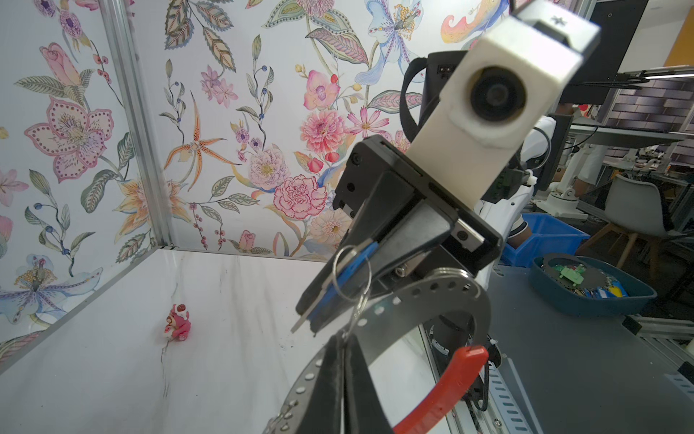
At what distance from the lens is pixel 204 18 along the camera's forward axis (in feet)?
1.851

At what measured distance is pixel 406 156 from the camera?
0.506ft

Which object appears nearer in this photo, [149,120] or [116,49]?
[116,49]

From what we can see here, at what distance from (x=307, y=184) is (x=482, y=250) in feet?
1.986

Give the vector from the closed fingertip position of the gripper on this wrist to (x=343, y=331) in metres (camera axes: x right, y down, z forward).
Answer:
(0.001, -0.005, 0.004)

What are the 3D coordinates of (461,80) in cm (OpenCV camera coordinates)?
(4.5, -4.6, 9.2)

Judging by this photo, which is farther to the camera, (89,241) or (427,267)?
(89,241)

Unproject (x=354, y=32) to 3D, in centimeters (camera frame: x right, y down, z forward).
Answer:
(2.8, -39.0, 56.9)

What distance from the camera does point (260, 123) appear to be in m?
0.649

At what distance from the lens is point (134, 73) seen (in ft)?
1.960

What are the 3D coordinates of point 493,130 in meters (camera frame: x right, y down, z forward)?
(0.058, -0.029, 0.094)

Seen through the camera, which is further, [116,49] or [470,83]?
[116,49]

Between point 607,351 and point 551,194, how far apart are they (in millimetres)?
814

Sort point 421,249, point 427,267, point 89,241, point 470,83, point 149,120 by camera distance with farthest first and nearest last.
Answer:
point 149,120
point 89,241
point 427,267
point 421,249
point 470,83

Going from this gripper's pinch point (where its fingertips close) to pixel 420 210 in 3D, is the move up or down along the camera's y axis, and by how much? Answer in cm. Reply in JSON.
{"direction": "up", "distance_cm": 5.1}

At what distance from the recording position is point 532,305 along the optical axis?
61.4cm

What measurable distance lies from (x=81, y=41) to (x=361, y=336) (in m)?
0.786

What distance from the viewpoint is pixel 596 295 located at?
0.598m

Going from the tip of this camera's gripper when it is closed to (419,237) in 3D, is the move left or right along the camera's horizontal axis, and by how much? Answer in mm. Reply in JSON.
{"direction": "right", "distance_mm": 38}

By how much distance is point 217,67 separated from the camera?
1.973 feet

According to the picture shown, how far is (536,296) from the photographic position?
0.644 metres

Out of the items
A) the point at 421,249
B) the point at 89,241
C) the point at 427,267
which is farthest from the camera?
the point at 89,241

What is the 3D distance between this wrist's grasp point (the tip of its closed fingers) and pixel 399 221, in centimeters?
6.4

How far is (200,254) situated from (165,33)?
0.522 meters

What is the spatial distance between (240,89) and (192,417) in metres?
0.629

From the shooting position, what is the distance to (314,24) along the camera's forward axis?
0.564 m

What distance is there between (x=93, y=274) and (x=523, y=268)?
1.173 meters
